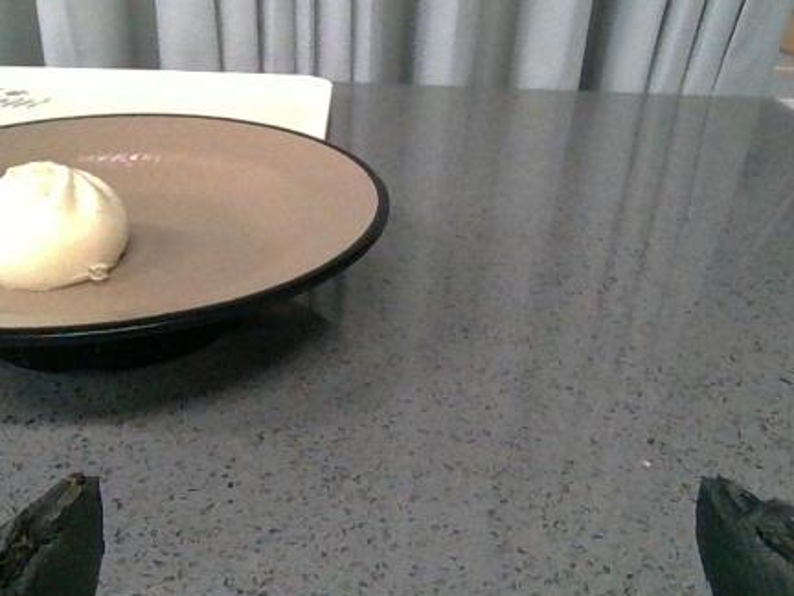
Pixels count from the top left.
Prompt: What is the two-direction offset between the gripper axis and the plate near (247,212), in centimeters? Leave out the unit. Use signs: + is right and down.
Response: (-4.3, 4.8)

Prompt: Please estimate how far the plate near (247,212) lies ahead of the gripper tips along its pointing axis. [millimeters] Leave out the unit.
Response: 234

